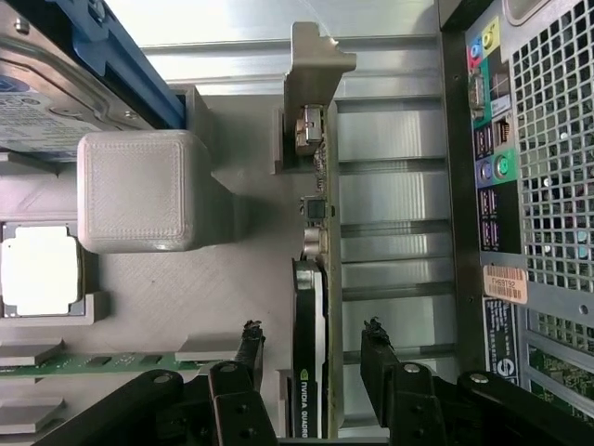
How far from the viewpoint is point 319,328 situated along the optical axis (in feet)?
0.484

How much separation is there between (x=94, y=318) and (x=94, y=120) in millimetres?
120

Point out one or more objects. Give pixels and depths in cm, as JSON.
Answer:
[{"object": "gpu", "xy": [308, 363], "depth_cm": 14.8}]

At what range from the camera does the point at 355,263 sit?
0.760ft

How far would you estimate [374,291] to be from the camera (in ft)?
0.759

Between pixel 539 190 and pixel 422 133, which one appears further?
pixel 422 133

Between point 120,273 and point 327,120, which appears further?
point 120,273

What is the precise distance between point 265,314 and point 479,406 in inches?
5.82

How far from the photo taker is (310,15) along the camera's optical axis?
0.766 feet

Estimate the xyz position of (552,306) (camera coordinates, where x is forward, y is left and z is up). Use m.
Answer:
(0.159, -0.113, -0.035)

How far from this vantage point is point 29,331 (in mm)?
215

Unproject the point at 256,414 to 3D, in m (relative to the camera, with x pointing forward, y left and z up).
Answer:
(0.080, 0.009, -0.041)

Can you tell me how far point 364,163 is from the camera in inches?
9.16

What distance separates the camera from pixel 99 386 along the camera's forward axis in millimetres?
216

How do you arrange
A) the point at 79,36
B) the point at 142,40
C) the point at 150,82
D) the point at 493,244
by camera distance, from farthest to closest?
the point at 142,40 → the point at 493,244 → the point at 150,82 → the point at 79,36

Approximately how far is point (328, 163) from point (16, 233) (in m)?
0.184

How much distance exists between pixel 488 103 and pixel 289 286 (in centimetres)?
15.3

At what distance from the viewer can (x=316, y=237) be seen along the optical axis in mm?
153
